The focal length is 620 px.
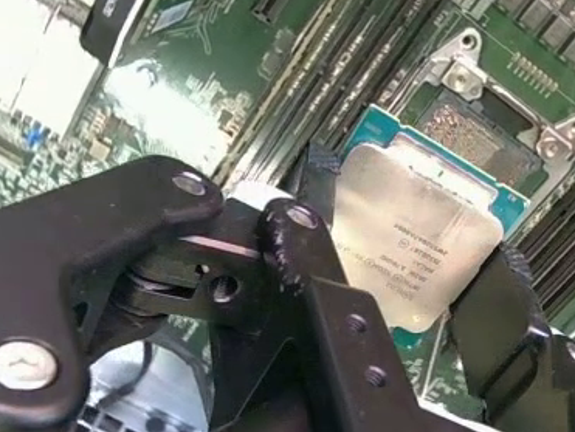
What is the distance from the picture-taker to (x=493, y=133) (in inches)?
9.41

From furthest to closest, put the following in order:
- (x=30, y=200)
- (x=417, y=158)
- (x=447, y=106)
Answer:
(x=447, y=106)
(x=417, y=158)
(x=30, y=200)

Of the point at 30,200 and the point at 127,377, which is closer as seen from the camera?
the point at 30,200

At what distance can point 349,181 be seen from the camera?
14.3cm

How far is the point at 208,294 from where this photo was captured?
0.358 ft

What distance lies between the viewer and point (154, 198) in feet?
0.334

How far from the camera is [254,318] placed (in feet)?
0.364

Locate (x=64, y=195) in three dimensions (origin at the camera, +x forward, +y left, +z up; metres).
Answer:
(0.093, 0.032, 0.003)

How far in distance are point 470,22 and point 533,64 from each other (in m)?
0.030

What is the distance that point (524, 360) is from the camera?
0.388ft

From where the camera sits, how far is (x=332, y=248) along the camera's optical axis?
11.1cm

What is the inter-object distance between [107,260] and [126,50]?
10.5cm

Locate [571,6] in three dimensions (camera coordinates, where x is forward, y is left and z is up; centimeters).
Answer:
(21.9, -10.4, 7.7)

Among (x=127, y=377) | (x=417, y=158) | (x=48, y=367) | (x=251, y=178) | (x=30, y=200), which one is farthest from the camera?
(x=127, y=377)

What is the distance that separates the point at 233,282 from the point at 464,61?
0.156 metres

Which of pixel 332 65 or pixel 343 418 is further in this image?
pixel 332 65

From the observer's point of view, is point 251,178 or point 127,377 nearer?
point 251,178

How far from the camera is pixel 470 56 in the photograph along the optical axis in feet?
0.756

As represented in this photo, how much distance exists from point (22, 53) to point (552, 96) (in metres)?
0.200

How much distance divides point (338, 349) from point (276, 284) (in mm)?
23

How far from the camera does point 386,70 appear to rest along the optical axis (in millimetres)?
235

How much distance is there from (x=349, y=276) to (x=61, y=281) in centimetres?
8.6

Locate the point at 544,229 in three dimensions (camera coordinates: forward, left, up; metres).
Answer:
(0.254, -0.111, -0.006)
